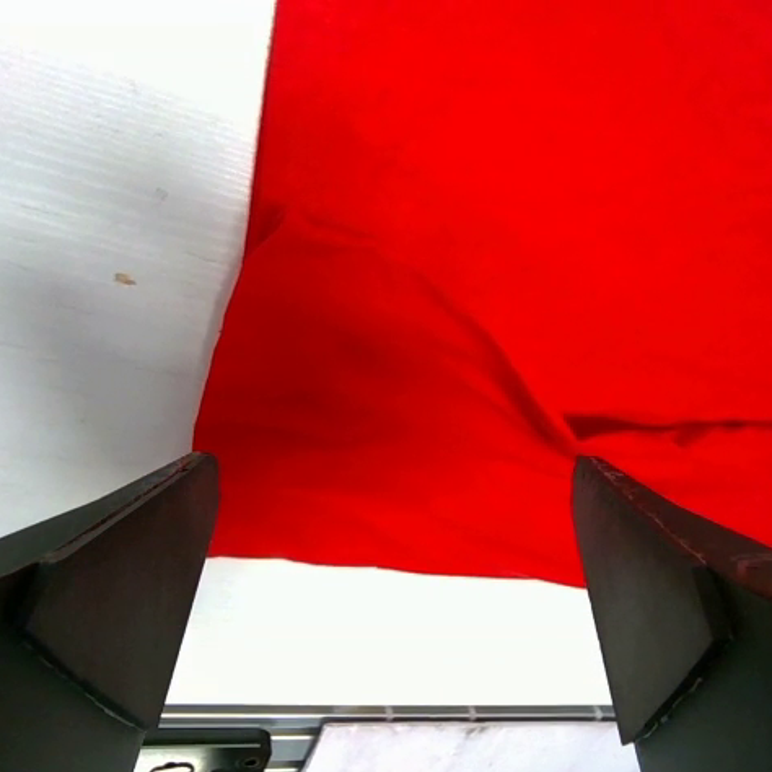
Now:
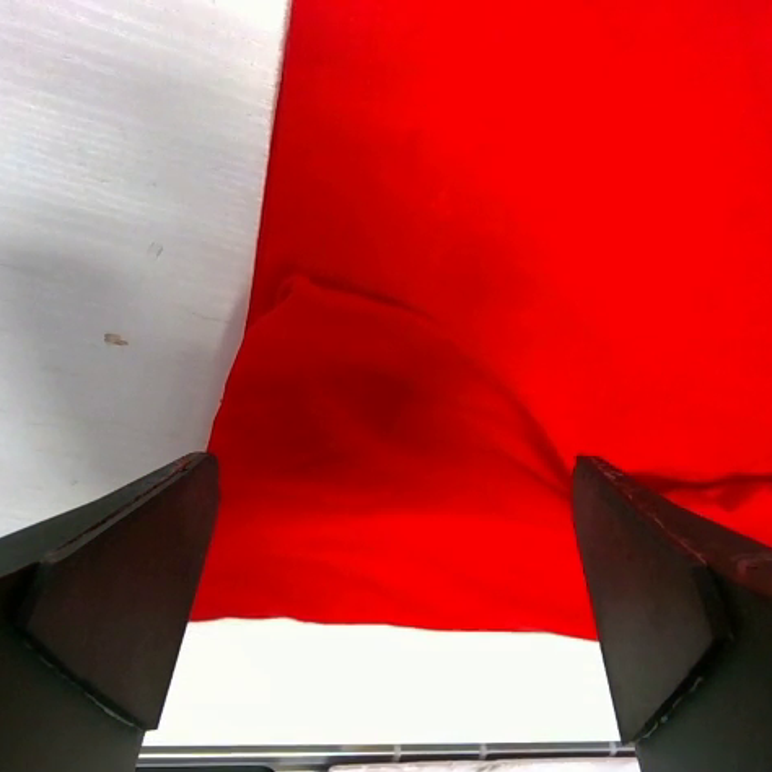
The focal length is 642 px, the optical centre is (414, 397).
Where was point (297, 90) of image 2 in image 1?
[282, 51]
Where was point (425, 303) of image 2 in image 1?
[399, 246]
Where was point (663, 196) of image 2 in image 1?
[602, 148]
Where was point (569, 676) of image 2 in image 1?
[555, 628]
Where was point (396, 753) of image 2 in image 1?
[388, 715]
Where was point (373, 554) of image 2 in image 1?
[360, 494]
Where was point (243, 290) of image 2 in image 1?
[237, 233]
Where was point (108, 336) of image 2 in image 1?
[118, 276]
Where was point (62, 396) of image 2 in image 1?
[76, 334]
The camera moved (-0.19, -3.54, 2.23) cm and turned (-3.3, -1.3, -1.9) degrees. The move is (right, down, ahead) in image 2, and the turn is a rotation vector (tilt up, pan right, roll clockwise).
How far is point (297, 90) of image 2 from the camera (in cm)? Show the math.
Match in image 1: (282, 51)
Lens distortion: small
With the camera's turn undone = (282, 51) rotated by (3.3, 1.3, 1.9) degrees = (305, -1)
Parallax in y = -1 - 90 = -91 px
Pixels from centre = -1 - 397 = -398 px
Depth = (focal length · move down - pixels from centre · move ahead) / parallax = (642 · (-3.54) - (-398) · 2.23) / (-91) = (-2272.68 - (-887.54)) / (-91) = -1385.14 / (-91) = 15.2 cm
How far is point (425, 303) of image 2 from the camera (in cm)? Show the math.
Match in image 1: (399, 246)
Lens distortion: small
With the camera's turn undone = (399, 246) rotated by (3.3, 1.3, 1.9) degrees = (419, 206)
Parallax in y = 206 - 303 = -97 px
Pixels from centre = 206 - 397 = -191 px
Depth = (focal length · move down - pixels from centre · move ahead) / parallax = (642 · (-3.54) - (-191) · 2.23) / (-97) = (-2272.68 - (-425.93)) / (-97) = -1846.75 / (-97) = 19.0 cm
